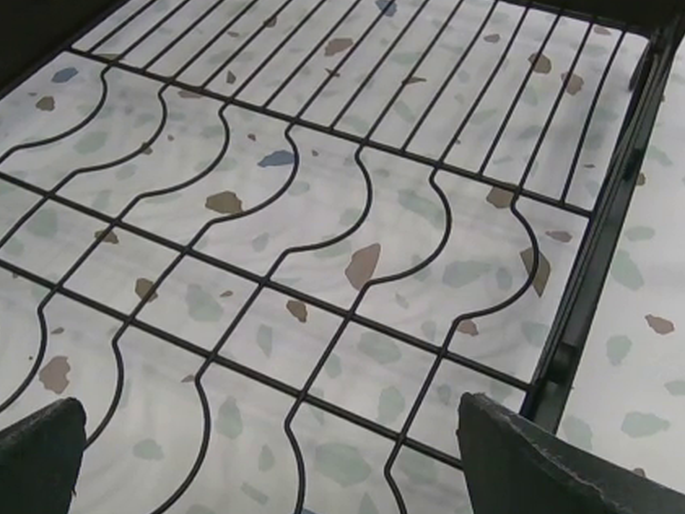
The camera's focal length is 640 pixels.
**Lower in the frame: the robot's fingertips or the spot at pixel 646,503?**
The spot at pixel 646,503.

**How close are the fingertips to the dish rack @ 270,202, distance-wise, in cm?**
Approx. 16.5cm.

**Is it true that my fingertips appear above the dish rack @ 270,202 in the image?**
No.

